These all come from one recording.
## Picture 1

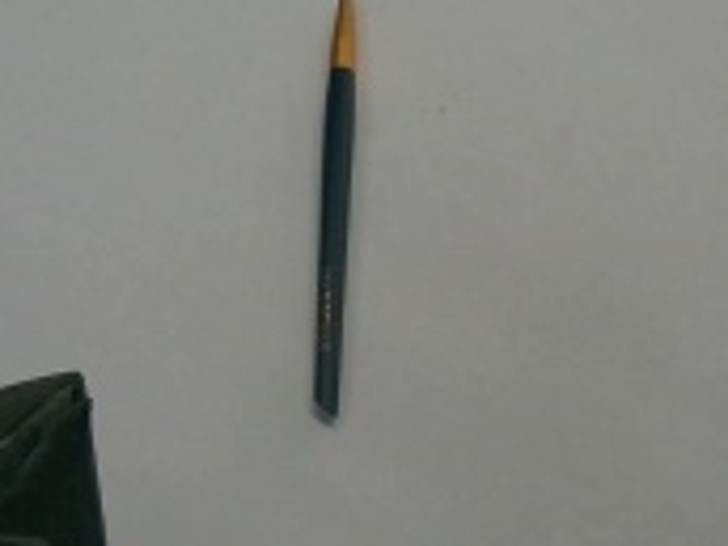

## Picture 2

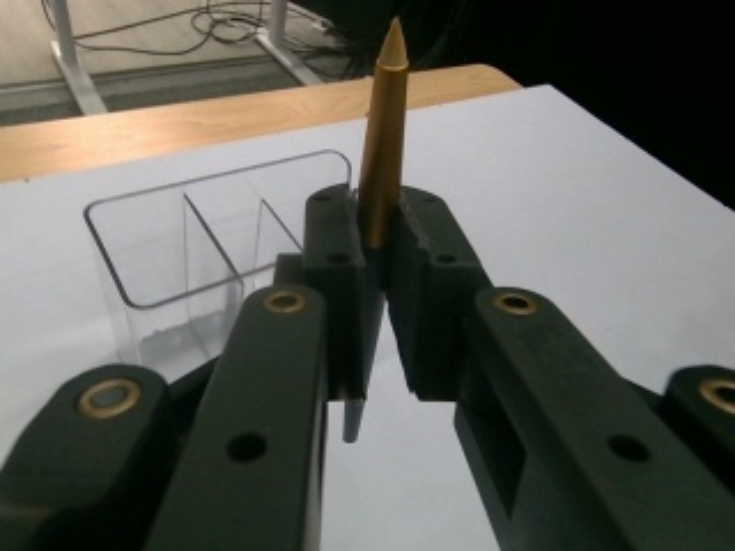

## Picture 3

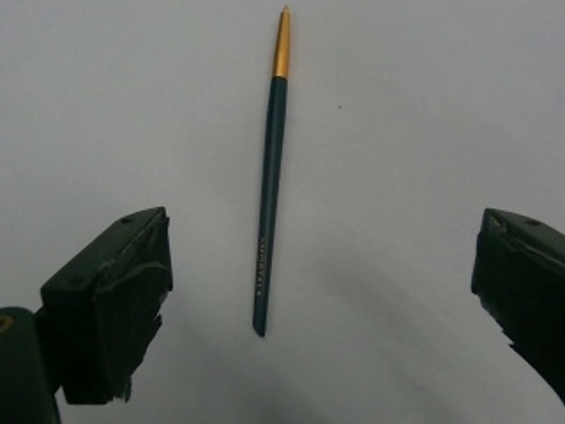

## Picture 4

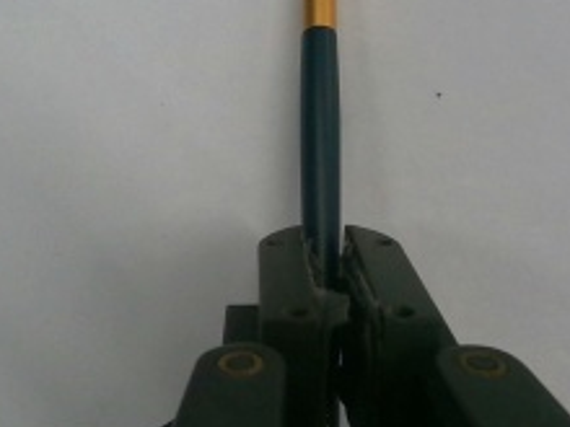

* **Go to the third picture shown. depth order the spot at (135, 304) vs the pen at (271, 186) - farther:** the pen at (271, 186)
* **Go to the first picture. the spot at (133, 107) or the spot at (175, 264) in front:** the spot at (175, 264)
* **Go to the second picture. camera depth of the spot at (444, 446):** 276 mm
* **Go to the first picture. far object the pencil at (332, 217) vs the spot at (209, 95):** the spot at (209, 95)
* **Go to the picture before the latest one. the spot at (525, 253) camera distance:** 75 mm
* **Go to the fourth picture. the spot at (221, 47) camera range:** 133 mm
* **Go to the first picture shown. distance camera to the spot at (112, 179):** 251 mm
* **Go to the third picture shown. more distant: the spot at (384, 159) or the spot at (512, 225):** the spot at (384, 159)
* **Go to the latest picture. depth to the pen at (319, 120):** 106 mm
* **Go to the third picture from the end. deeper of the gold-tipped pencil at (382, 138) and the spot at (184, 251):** the spot at (184, 251)
